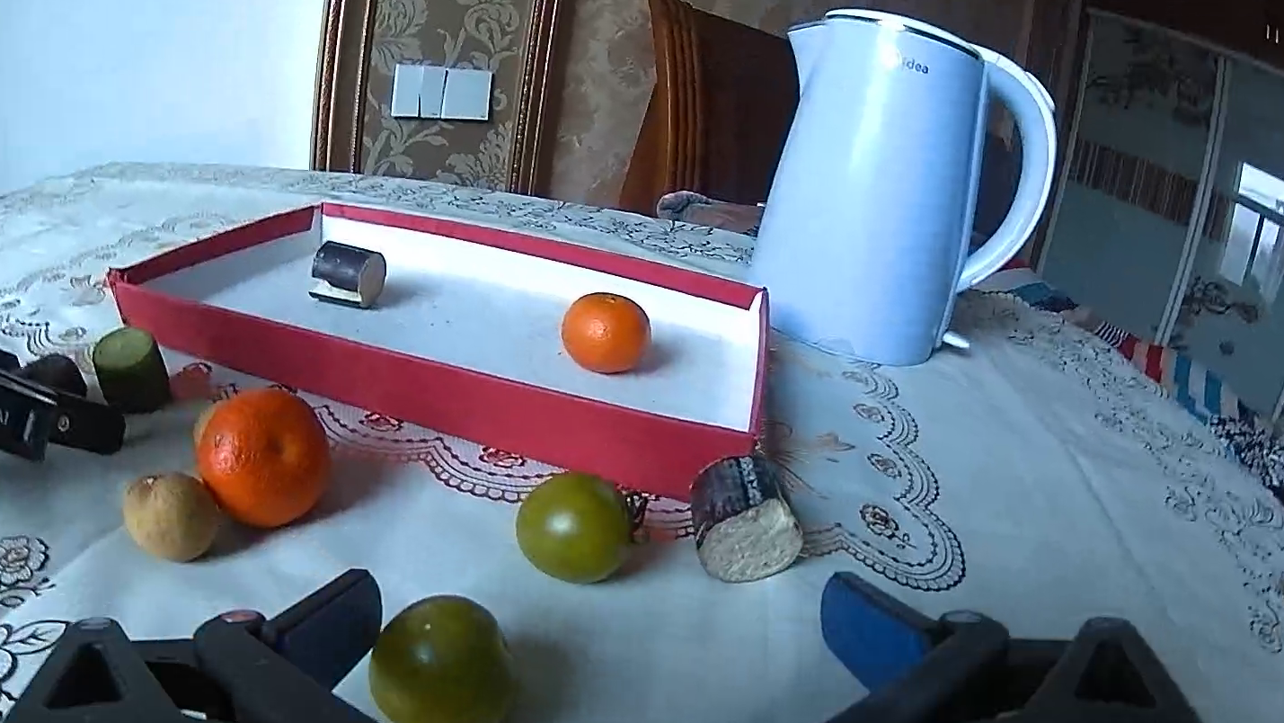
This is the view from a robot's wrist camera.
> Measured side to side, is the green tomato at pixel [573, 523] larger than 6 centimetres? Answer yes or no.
no
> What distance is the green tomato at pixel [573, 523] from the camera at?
18.8 centimetres
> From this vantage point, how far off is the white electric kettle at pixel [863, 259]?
40.5 centimetres
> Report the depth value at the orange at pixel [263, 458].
18.3 centimetres
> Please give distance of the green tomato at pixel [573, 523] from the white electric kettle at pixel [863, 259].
30.9 centimetres
